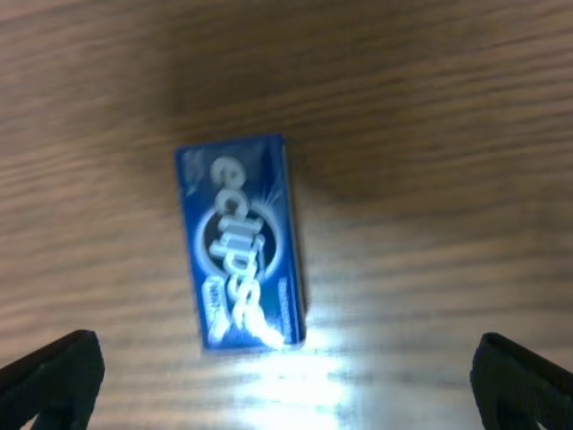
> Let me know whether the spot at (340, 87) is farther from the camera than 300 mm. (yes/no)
No
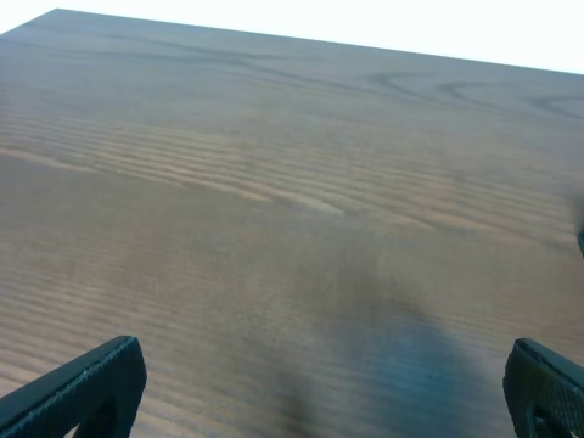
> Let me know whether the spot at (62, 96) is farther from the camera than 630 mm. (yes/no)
No
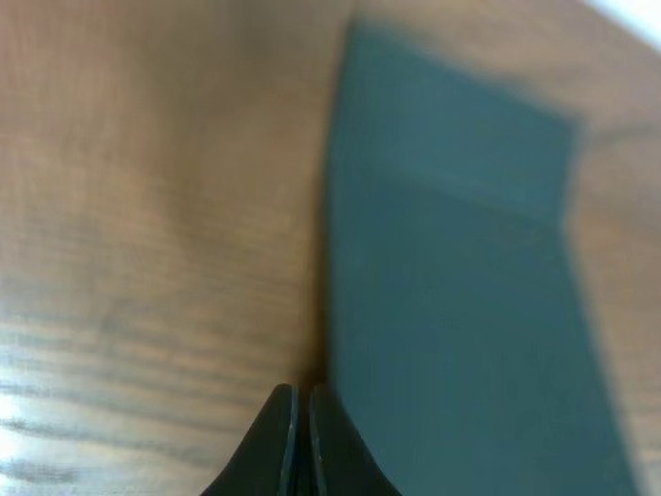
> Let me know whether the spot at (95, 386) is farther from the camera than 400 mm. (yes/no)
No
